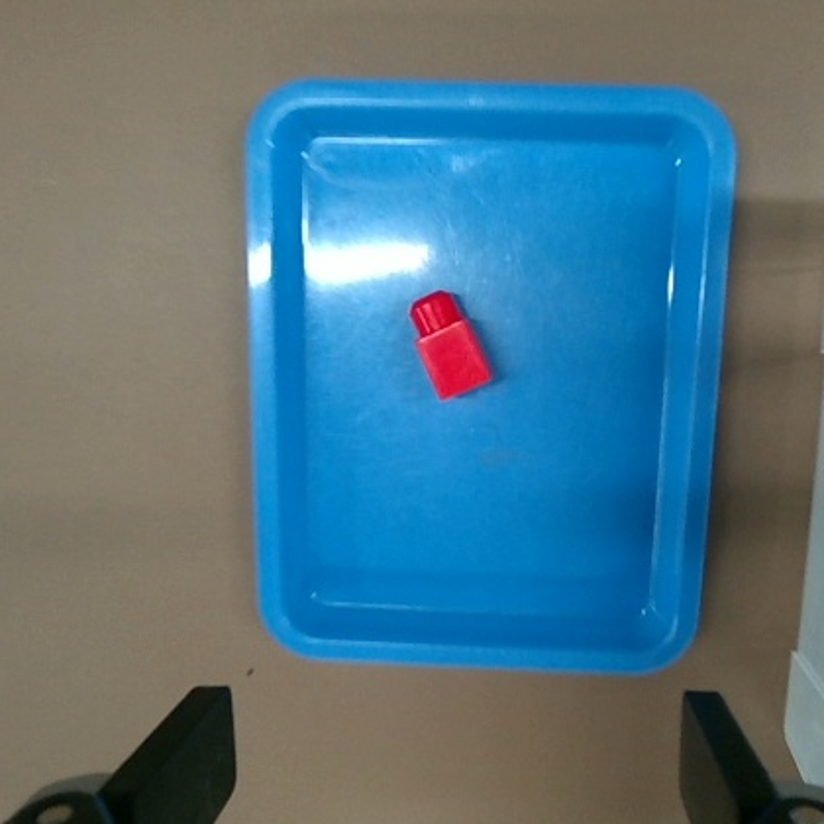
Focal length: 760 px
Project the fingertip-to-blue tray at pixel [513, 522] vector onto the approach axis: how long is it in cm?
30.6 cm.

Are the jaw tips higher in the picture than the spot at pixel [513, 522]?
No.

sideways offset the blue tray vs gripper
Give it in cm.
1.5 cm to the right.

